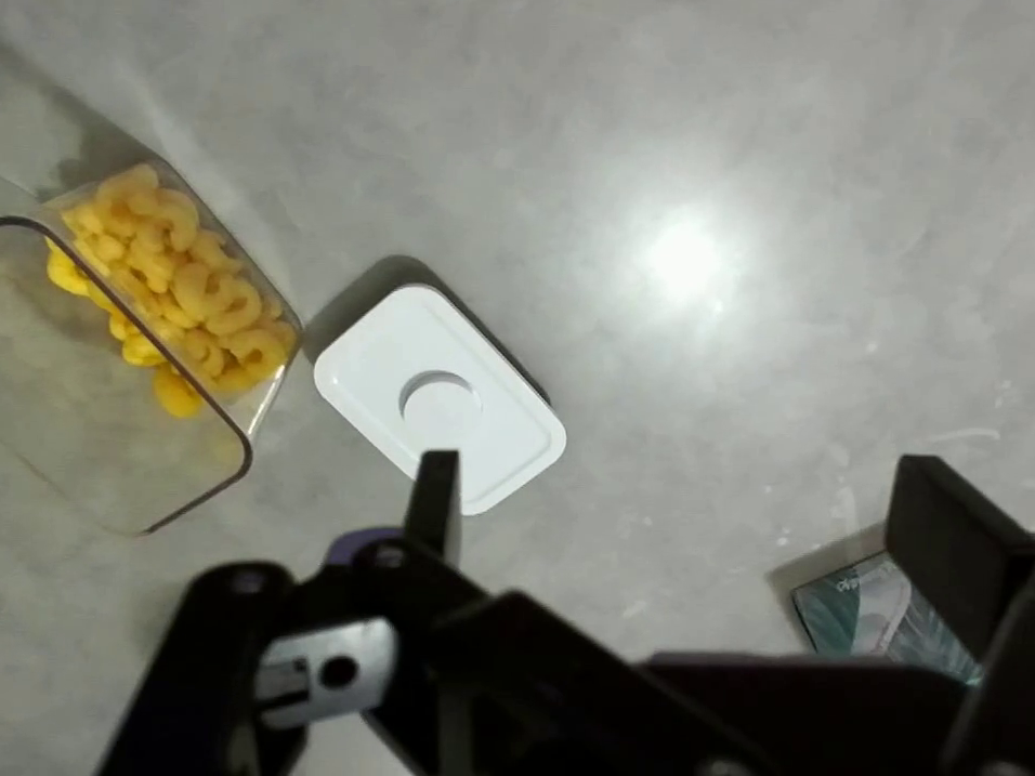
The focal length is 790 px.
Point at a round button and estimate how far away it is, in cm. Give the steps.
Location: (439, 404)
Endpoints: (401, 410), (481, 410)
Apparent size = 481 − 401 = 80 px
Real size ≈ 5.2 cm
Depth = focal length × real size ÷ apparent size = 790 × 5.2 ÷ 80 = 51.4 cm
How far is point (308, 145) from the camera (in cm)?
47.6
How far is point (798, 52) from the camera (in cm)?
46.2
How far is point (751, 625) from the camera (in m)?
0.67
